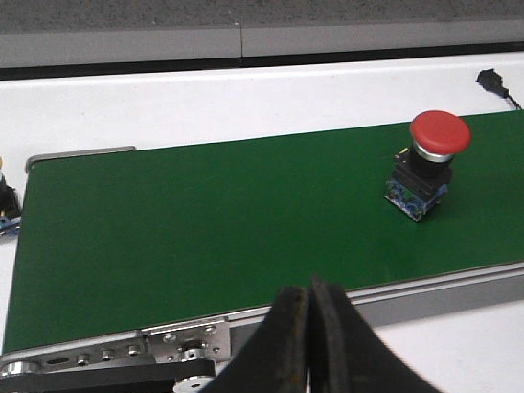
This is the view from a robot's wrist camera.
Does the red button at column 437, row 129 surpass 6cm in width? True or false? False.
